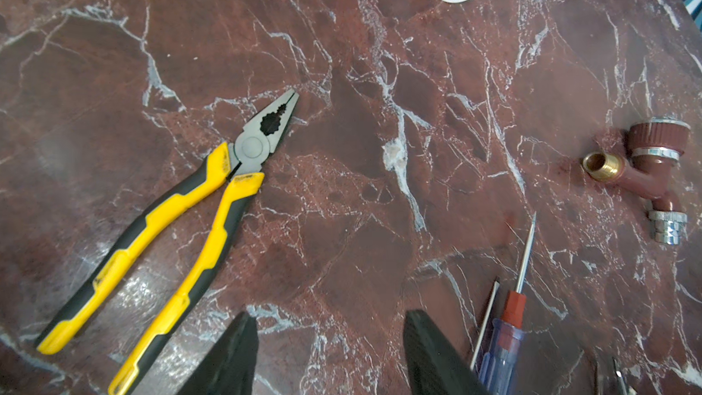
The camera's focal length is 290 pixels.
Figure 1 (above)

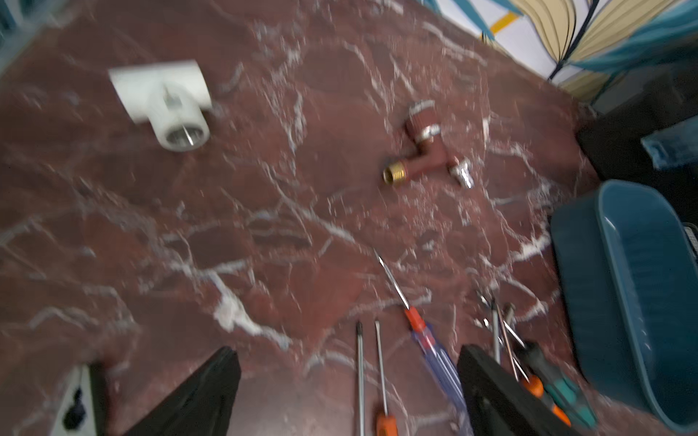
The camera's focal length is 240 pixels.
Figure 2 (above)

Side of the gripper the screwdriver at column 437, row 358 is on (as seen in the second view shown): right
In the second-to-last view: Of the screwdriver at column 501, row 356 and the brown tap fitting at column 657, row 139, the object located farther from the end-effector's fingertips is the brown tap fitting.
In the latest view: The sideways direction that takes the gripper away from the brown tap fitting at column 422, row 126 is left.
